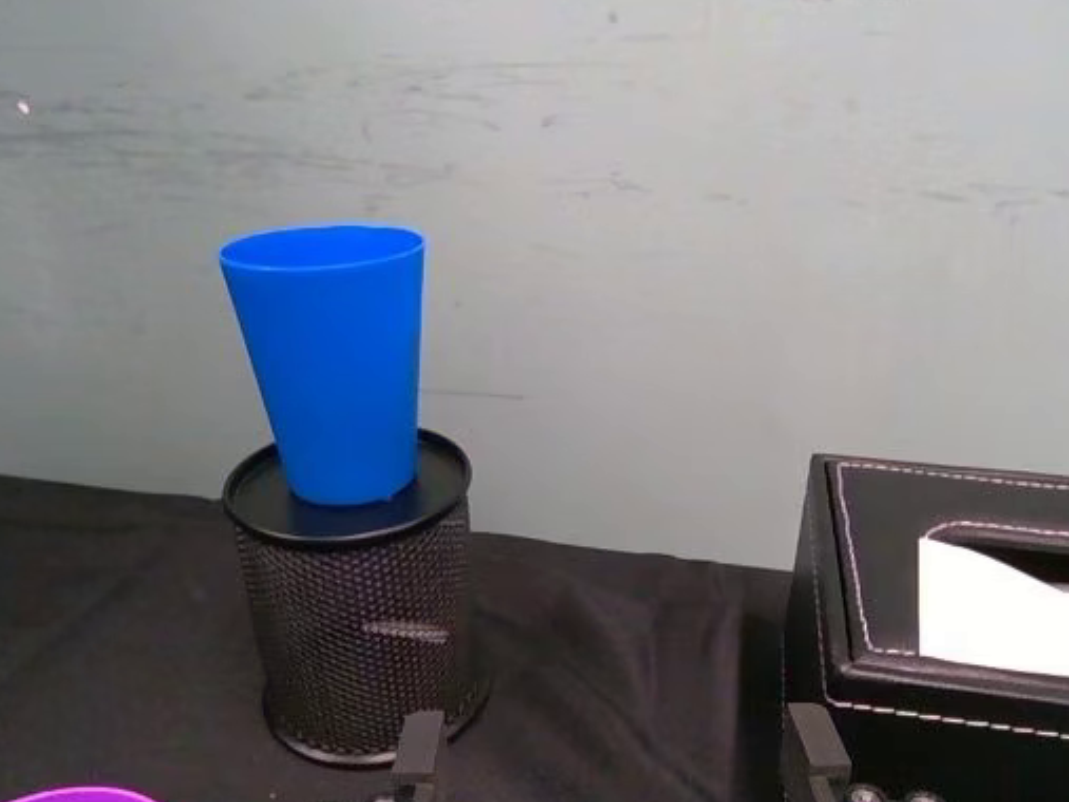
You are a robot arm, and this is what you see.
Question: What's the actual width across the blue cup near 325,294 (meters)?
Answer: 0.05

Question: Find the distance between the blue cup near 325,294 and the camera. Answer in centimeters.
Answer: 24

